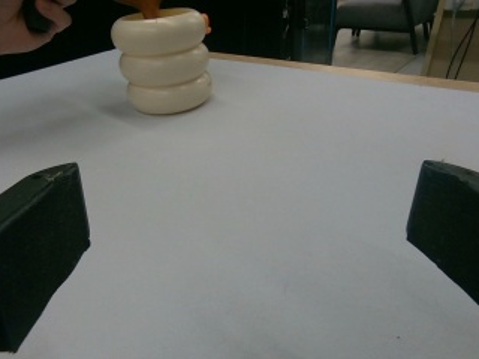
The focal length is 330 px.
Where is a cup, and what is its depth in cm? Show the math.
Location: (165, 63)
Endpoints: (121, 58), (209, 55)
Apparent span = sqrt((209 - 121)^2 + (58 - 55)^2) = 88 px
Real span ≈ 9.6 cm
Distance = focal length * real span / apparent span = 330 * 9.6 / 88 = 36.0 cm
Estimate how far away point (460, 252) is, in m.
0.075
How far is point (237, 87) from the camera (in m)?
0.433
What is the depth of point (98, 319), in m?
0.160
